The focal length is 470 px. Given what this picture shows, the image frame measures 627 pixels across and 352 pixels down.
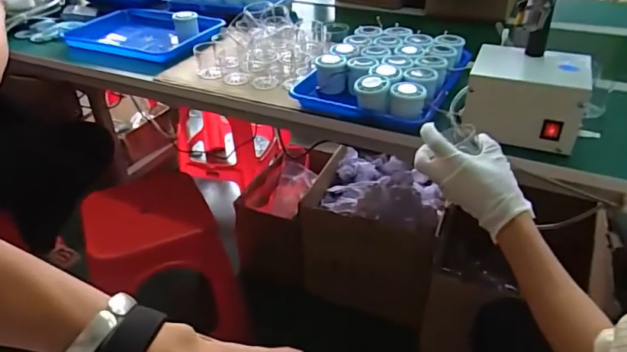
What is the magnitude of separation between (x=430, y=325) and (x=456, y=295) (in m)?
0.094

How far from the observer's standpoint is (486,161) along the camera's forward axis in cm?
53.5

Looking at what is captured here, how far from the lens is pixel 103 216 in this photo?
1.068m

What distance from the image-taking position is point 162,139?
5.898ft

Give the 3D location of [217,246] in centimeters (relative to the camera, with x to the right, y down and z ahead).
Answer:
(-21.5, 15.8, 106.0)

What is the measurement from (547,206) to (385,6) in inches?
26.64

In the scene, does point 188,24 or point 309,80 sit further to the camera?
point 188,24

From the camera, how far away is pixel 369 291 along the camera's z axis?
1286mm

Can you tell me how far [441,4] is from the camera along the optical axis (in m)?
1.233

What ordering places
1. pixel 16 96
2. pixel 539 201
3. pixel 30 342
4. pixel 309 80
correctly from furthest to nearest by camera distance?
pixel 16 96 > pixel 539 201 > pixel 309 80 > pixel 30 342

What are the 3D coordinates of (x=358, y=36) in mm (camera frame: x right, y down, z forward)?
(89, -280, 946)

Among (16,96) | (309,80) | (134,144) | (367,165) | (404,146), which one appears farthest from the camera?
(134,144)

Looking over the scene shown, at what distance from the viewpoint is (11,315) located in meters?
0.293

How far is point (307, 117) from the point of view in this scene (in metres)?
0.817

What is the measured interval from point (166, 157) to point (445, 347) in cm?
122.8

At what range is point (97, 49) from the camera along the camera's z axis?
108.6cm

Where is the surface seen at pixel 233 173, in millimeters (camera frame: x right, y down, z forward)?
(-304, -10, 1786)

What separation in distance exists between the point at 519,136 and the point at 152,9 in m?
0.985

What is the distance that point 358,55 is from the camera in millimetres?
861

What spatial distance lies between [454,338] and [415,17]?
2.740 feet

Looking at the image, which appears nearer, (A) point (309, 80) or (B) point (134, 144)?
(A) point (309, 80)

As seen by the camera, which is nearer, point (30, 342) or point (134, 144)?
point (30, 342)

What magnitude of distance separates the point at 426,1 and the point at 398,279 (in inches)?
28.55
